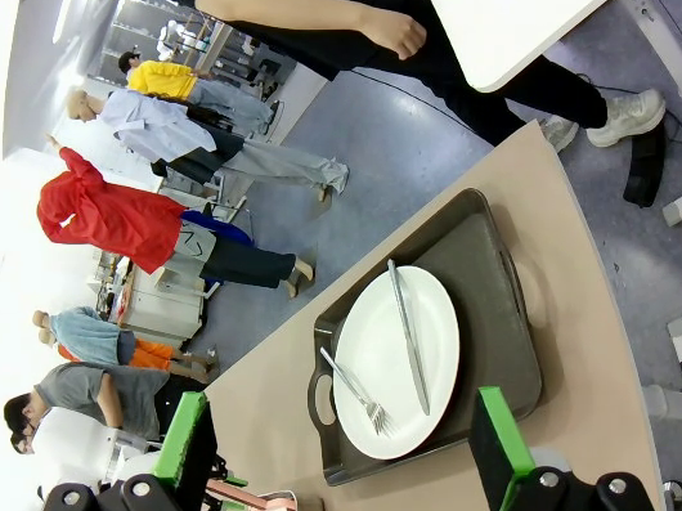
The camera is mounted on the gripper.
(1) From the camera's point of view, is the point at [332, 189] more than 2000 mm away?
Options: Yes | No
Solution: Yes
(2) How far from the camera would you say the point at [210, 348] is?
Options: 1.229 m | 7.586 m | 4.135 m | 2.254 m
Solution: 4.135 m
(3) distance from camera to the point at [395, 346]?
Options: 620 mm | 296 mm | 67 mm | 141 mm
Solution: 620 mm
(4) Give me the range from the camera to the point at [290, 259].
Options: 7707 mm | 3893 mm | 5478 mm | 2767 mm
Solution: 2767 mm
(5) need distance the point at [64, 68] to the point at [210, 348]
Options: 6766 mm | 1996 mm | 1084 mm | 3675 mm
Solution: 3675 mm
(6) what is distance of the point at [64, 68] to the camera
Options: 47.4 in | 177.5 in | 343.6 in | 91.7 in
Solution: 177.5 in
